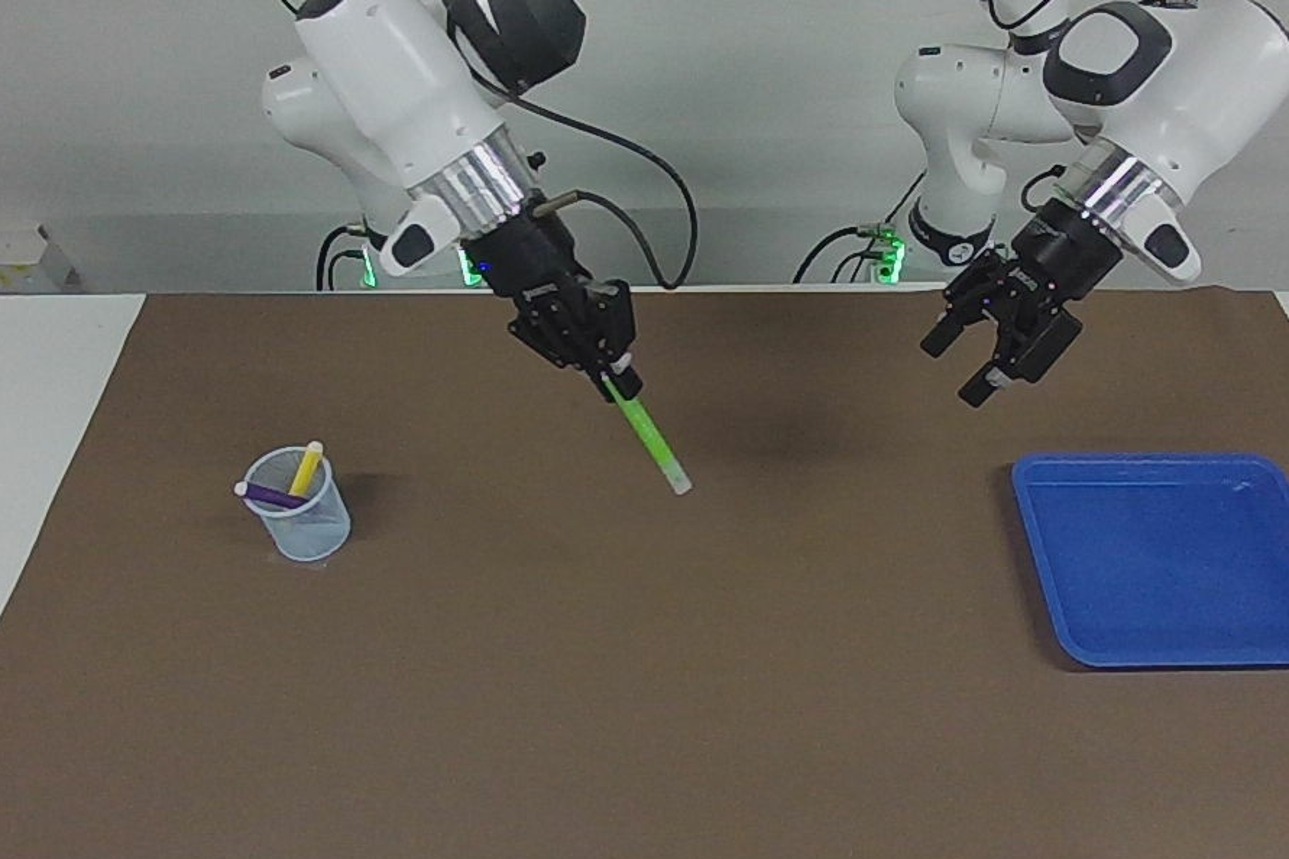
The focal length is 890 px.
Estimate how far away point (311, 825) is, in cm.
82.7
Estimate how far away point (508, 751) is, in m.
0.871
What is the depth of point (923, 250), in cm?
134.6
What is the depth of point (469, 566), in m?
0.989
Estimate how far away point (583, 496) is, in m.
1.044
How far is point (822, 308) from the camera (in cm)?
122.8
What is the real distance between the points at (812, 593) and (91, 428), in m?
0.888
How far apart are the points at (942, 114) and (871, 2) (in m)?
0.544
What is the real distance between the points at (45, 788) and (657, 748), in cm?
58.1
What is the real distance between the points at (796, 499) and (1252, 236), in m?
1.636
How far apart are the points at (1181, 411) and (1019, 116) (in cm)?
43.1
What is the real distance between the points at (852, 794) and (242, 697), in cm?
61.6
